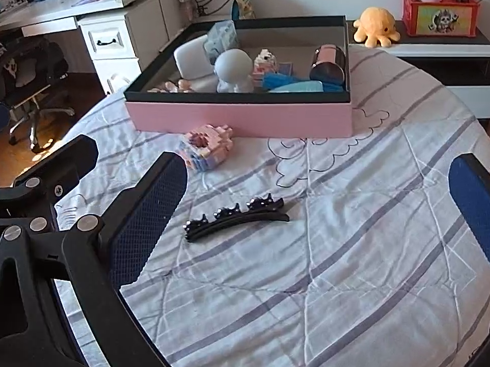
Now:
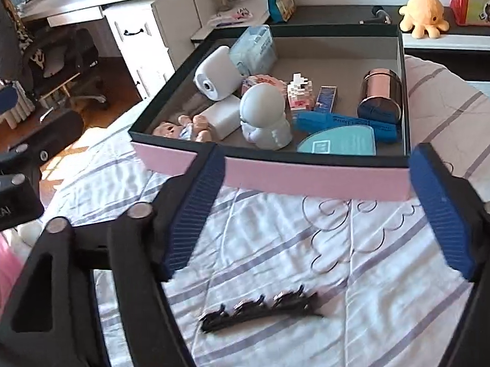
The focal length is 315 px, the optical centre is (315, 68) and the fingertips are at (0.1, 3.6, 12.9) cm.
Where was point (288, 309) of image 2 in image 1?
[259, 213]
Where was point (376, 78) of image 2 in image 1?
[324, 50]
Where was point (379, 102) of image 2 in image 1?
[327, 68]
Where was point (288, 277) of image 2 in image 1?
[258, 193]
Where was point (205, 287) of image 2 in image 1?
[189, 206]
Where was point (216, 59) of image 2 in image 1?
[192, 46]
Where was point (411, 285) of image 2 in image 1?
[359, 193]
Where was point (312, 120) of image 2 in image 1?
[274, 78]
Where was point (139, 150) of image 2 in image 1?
[132, 109]
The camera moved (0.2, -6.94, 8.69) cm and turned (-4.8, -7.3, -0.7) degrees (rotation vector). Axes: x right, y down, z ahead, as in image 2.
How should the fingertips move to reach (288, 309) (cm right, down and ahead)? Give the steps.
Match in image 1: (259, 213)
Lens distortion: too large to triangulate
Estimated depth ≈ 17.5 cm
Right of the camera ≈ -1.9 cm
Down from the camera ≈ 17.2 cm
From the fingertips = (right, down, depth) - fingertips = (-1.9, 17.2, 17.5) - (0.1, 3.6, 12.9) = (-2.0, 13.6, 4.6) cm
Between the fingers? no
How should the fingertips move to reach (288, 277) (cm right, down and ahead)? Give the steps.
Match in image 1: (258, 193)
Lens distortion: too large to triangulate
Estimated depth ≈ 20.5 cm
Right of the camera ≈ -2.1 cm
Down from the camera ≈ 16.3 cm
From the fingertips = (right, down, depth) - fingertips = (-2.1, 16.3, 20.5) - (0.1, 3.6, 12.9) = (-2.2, 12.7, 7.6) cm
Between the fingers? no
